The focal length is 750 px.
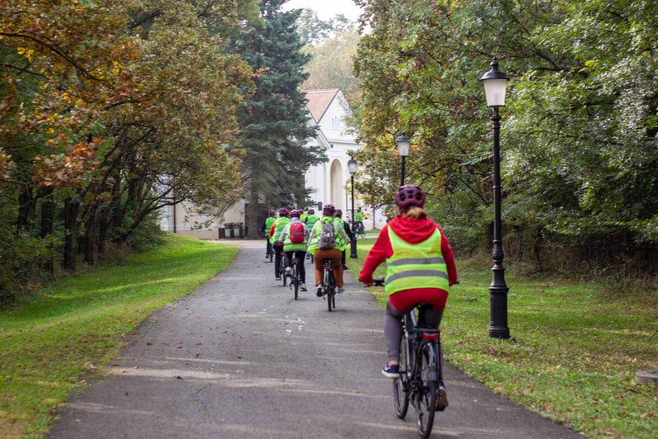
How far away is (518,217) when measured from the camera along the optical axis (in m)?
20.6

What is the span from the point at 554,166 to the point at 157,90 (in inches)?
299

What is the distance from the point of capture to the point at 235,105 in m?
31.1

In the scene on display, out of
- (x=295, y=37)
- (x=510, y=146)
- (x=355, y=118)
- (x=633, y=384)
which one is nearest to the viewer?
(x=633, y=384)

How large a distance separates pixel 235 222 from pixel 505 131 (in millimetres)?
45102

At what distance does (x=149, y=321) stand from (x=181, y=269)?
1514 centimetres

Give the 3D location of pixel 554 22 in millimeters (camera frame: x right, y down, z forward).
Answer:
(5087, -4444, 16859)

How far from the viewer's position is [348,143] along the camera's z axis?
75.0 m

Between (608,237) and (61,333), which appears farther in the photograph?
(608,237)

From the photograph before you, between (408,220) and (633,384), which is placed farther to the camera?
(633,384)

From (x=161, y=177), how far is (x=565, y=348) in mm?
31717

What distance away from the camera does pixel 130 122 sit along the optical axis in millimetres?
24062

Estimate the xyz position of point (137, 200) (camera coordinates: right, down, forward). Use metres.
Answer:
(-8.36, -0.83, 32.72)

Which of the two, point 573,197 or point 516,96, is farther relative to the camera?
point 573,197

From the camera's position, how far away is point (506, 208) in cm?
2044

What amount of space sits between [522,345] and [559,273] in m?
11.3

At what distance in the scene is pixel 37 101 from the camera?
12008mm

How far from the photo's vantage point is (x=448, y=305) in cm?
1614

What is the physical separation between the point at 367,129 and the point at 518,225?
8163 mm

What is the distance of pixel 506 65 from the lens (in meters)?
17.0

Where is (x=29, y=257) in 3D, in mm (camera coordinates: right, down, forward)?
(-8033, 1007, 20047)

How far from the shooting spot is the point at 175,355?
31.8ft

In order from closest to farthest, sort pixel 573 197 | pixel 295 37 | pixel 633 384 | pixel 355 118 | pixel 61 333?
pixel 633 384
pixel 61 333
pixel 573 197
pixel 355 118
pixel 295 37
